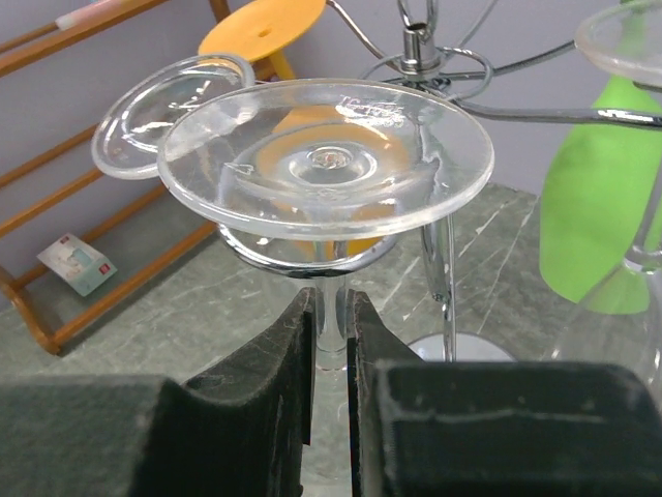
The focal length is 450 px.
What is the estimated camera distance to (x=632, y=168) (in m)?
0.21

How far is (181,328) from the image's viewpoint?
0.56 metres

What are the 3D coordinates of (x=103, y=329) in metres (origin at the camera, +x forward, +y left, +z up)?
(0.593, 0.293, -0.105)

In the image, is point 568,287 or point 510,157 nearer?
point 568,287

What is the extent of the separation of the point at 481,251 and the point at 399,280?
0.10 meters

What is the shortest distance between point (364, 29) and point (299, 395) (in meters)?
0.61

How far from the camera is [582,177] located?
8.84 inches

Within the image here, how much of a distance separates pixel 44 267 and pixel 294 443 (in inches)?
28.60

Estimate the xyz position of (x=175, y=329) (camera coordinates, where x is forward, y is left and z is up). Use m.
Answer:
(0.563, 0.192, -0.100)

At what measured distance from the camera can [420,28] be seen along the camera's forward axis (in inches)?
7.01

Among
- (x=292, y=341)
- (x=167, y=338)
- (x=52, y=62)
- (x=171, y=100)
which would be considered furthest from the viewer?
(x=52, y=62)

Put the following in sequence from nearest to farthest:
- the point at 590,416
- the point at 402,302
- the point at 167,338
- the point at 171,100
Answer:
the point at 590,416 → the point at 171,100 → the point at 402,302 → the point at 167,338

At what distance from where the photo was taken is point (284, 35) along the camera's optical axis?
0.23 metres

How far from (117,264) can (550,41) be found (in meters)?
0.62

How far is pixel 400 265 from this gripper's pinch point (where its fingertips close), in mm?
406

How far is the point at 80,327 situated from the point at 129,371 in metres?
0.11

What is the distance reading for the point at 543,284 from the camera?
0.48 meters

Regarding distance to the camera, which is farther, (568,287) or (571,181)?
(568,287)

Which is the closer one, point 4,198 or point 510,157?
point 510,157

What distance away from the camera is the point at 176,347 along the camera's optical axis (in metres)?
0.54

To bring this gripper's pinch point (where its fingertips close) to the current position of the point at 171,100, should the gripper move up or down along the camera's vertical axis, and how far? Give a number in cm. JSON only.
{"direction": "up", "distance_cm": 8.0}

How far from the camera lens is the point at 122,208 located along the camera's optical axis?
749mm

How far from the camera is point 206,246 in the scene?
66.0cm

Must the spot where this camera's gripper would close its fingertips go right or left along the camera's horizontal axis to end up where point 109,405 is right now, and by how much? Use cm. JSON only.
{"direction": "left", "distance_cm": 1.8}

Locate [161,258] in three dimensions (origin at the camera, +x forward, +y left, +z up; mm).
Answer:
(633, 234, -13)

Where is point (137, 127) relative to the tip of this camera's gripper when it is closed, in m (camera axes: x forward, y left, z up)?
(0.035, 0.080, 0.067)
